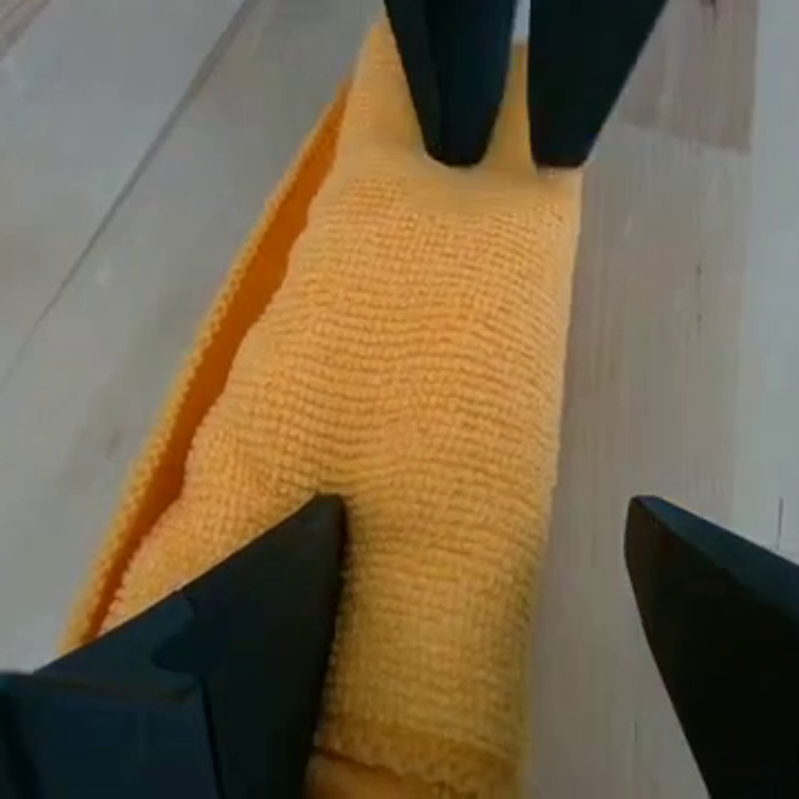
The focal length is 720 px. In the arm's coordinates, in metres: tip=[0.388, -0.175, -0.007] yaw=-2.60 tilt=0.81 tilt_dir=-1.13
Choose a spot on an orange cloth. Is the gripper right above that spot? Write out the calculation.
Orange cloth: at (369, 389)
Where the gripper would land: (479, 531)
Error right in the image ~ -0.017 m
Error up in the image ~ 0.020 m
Image right, in the arm's axes = (cos(yaw), sin(yaw)) = (cos(-2.60), sin(-2.60)) = (-0.857, -0.516)
Image up, in the arm's axes = (-sin(yaw), cos(yaw)) = (0.516, -0.857)
Move = error right * image right + error up * image up = -0.017 * (-0.857, -0.516) + 0.020 * (0.516, -0.857) = (0.025, -0.008) m
Target = tip + move = (0.388, -0.175) + (0.025, -0.008) = (0.413, -0.183) m
Length of the move = sqrt(0.025**2 + (-0.008)**2) = 0.026 m
Lined up (within 0.02 m)? 0.026 >= 0.02, so no
